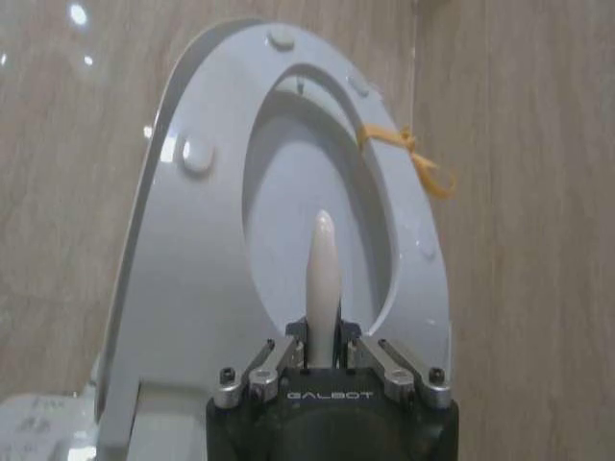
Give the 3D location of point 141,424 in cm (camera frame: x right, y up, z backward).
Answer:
(-14.0, -12.0, -25.8)

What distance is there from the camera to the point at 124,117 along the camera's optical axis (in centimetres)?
63.4

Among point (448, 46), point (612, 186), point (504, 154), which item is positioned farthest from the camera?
point (448, 46)

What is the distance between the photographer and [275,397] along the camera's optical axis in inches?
4.76

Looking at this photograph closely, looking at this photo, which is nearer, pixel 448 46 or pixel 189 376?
pixel 189 376

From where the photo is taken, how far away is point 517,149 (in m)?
0.717

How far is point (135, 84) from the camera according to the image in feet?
2.153

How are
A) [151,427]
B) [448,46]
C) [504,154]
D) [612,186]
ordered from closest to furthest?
[151,427] < [612,186] < [504,154] < [448,46]

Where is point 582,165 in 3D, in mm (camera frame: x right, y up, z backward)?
(529, 99, -589)

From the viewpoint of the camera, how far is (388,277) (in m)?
0.413

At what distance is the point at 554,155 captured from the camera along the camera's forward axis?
639 mm

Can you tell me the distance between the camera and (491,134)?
787 millimetres

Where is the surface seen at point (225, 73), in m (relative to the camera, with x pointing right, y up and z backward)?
(-0.104, 0.150, -0.384)

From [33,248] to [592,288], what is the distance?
971mm

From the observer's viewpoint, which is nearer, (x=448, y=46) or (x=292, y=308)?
(x=292, y=308)

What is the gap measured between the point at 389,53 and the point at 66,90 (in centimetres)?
91.2

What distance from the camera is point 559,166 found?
627 millimetres

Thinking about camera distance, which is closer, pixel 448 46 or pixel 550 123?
pixel 550 123

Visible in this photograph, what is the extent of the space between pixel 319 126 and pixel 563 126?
530 mm

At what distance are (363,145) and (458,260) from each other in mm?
493

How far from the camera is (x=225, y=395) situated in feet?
0.378

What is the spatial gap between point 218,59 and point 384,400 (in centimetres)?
37.4

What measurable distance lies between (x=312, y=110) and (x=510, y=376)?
0.575 meters
